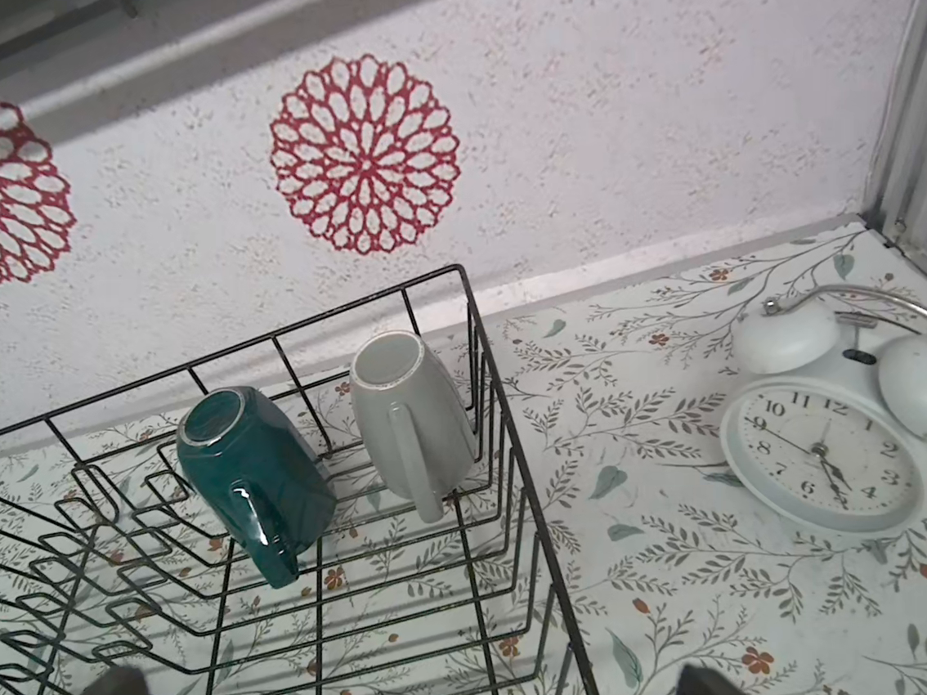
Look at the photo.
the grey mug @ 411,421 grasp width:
72 mm
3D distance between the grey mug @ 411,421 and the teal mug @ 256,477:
114 mm
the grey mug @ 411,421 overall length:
119 mm
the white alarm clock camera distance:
306 mm
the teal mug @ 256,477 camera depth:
376 mm
